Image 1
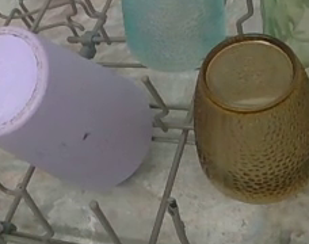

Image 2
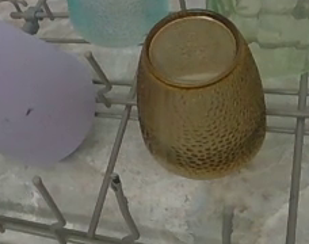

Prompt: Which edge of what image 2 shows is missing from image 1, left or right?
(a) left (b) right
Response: b

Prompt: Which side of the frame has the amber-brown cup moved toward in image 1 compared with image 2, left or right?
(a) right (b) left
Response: a

